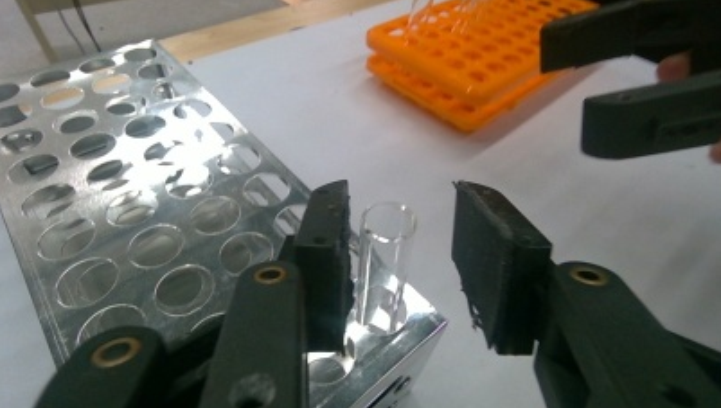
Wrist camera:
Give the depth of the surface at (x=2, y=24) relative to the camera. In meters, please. Around 1.822 meters.
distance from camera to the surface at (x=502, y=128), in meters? 0.328 meters, roughly.
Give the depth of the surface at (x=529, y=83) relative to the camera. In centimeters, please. It's about 32.1 centimeters away.
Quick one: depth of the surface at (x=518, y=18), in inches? The depth is 14.4 inches.
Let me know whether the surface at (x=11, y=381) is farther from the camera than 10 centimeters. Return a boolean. true
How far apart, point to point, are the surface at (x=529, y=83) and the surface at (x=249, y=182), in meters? Best guess: 0.259 meters.
